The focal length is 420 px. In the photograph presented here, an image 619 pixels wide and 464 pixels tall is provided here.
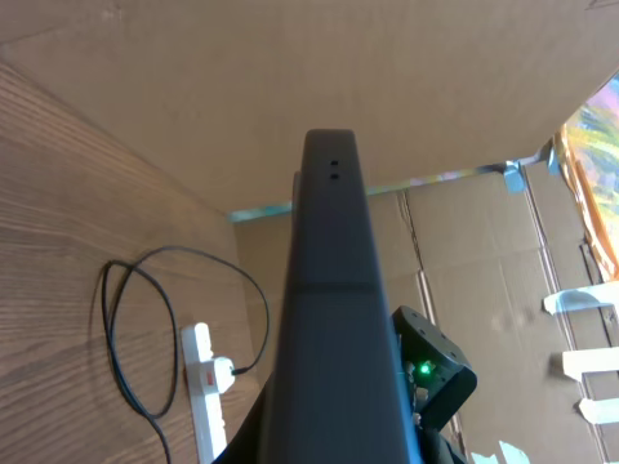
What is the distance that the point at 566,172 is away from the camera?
1001mm

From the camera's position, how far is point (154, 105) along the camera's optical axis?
0.514m

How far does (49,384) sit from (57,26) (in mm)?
309

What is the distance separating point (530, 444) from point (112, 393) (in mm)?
882

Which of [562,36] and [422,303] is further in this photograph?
[422,303]

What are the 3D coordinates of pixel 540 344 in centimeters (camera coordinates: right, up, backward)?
(53.2, -25.9, -93.3)

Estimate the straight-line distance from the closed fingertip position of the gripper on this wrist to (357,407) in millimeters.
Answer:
41

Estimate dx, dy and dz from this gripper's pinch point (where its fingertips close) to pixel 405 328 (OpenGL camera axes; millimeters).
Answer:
(59, -28, -173)

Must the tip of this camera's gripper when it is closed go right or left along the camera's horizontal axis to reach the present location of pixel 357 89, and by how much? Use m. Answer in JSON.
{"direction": "right", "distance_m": 0.062}

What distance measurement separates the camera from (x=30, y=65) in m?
0.407

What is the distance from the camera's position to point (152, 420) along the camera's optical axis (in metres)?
0.505

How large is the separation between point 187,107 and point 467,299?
761 millimetres

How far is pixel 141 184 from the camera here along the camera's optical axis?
61.9 centimetres

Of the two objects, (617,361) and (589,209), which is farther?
(589,209)

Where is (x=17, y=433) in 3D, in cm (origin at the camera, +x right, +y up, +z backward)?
(-22.0, -15.3, -32.4)

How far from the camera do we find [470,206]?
1.022m

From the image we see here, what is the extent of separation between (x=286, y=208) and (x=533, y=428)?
0.766m

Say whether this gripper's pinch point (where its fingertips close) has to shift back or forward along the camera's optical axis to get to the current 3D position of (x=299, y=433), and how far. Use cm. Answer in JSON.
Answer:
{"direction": "back", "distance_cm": 4.2}

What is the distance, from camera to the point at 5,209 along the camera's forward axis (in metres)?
0.359

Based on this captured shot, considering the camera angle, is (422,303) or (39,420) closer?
(39,420)

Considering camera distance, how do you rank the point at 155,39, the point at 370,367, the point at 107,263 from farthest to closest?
the point at 107,263 → the point at 155,39 → the point at 370,367

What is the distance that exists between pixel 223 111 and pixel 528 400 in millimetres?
885

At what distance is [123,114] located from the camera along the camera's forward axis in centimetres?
52.0

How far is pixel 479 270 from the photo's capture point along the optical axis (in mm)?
988

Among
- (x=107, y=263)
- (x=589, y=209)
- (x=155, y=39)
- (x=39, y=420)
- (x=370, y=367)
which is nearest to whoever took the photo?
(x=370, y=367)

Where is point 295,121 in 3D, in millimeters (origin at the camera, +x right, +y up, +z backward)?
(-19, 162, -618)

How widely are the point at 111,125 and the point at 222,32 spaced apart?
0.212 m
